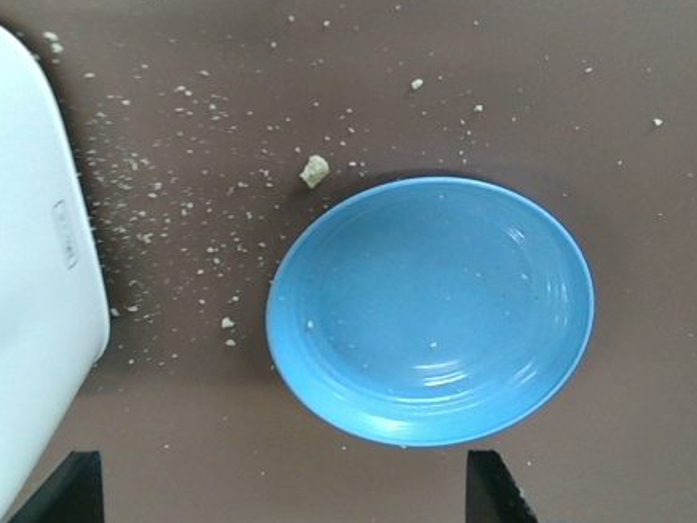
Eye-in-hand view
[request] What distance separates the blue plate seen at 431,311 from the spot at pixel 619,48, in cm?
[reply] I get 18.5 cm.
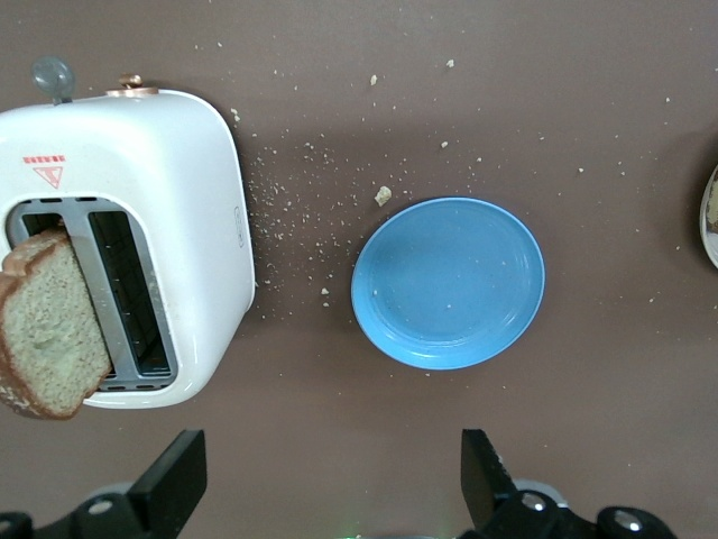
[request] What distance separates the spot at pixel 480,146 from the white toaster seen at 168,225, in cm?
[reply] I get 28.3 cm.
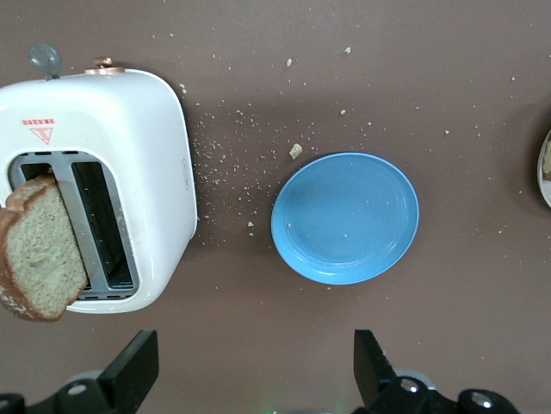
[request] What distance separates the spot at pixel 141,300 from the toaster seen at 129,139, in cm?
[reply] I get 15.8 cm.
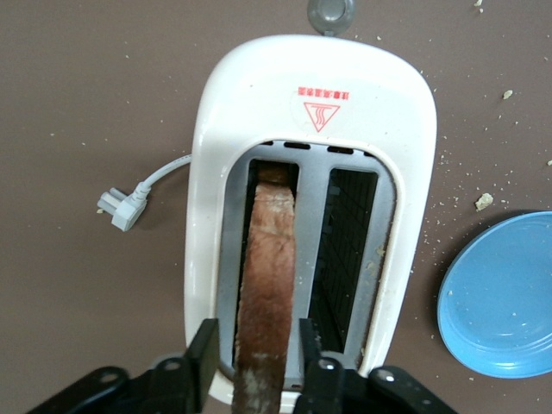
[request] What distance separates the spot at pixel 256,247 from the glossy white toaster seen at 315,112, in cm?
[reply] I get 7.3 cm.
